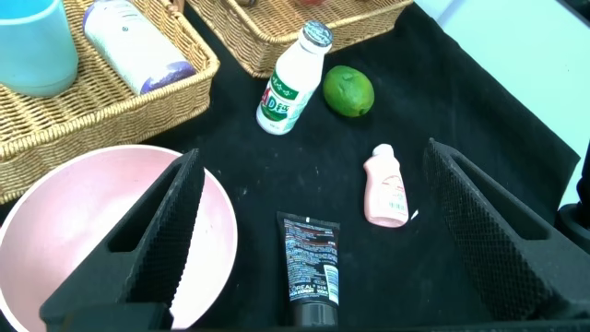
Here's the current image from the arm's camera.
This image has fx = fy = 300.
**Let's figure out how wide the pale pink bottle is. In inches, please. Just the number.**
1.9

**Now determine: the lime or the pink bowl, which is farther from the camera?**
lime

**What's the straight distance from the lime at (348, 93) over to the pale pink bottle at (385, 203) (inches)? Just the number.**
6.1

